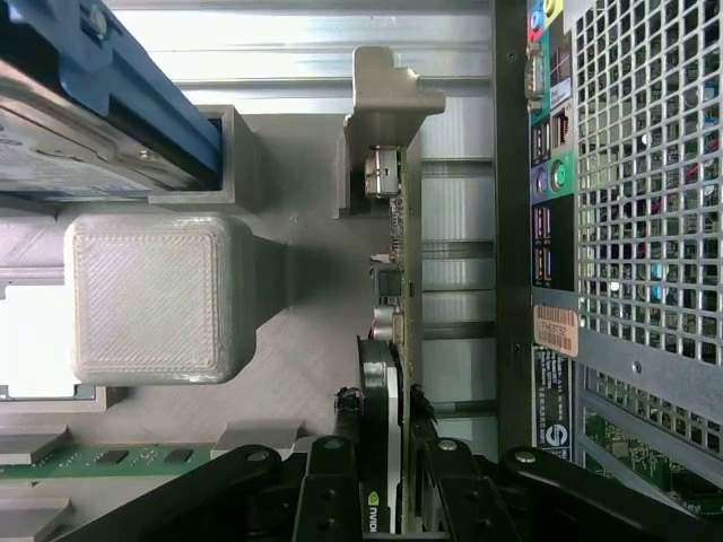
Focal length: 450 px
How far back from the lens is the point at (653, 322) in inches? Answer in JSON.
Answer: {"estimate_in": 4.9}
Compute the depth of the point at (173, 31) in camera coordinates. (Unit: inches) Answer in JSON.
Answer: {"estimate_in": 8.4}
How far does the point at (719, 206) lie from the point of view of this shot in inches? Answer in JSON.
Answer: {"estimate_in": 4.0}
Is the point at (406, 504) or the point at (351, 26) the nearer one? Answer in JSON.
Answer: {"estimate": "point at (406, 504)"}
How far does the point at (275, 213) lie from the point of view of this shot in inches? Answer in JSON.
Answer: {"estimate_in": 8.4}
Looking at this photo, what's the depth of the point at (461, 22) in inches? Answer in JSON.
Answer: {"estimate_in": 8.5}
Say how far the point at (406, 504) is from the point at (719, 206). (Unit: inches) Answer in JSON.
Answer: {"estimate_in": 4.5}
